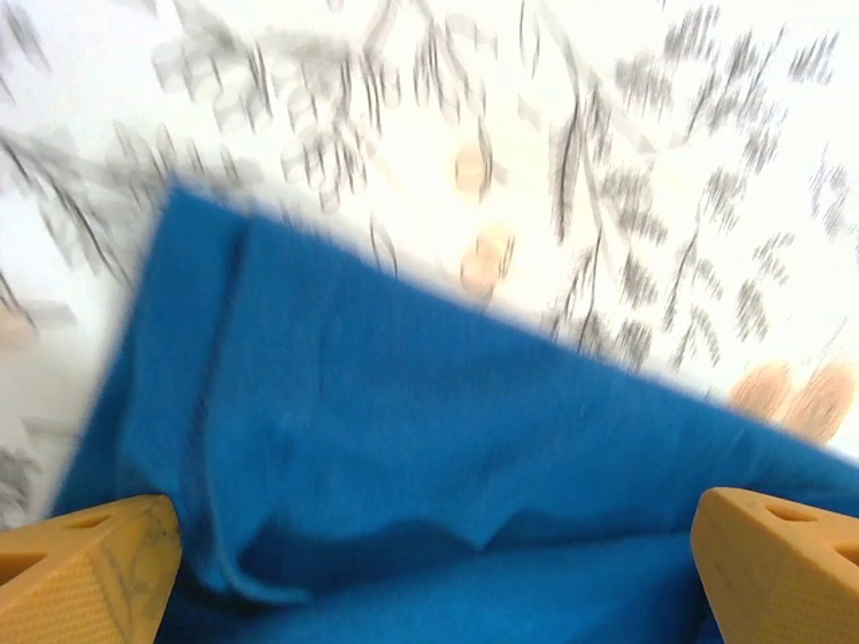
Question: I want to know how far the blue cloth at pixel <403, 401> is from the camera.
Answer: 109 millimetres

Question: How far must I translate sideways so my jaws align with the blue cloth at pixel <403, 401>?
Answer: Left by 6 millimetres

Question: Vertically, in the gripper's view, how far is the blue cloth at pixel <403, 401> from the jaws' center line?
Answer: Up by 10 millimetres

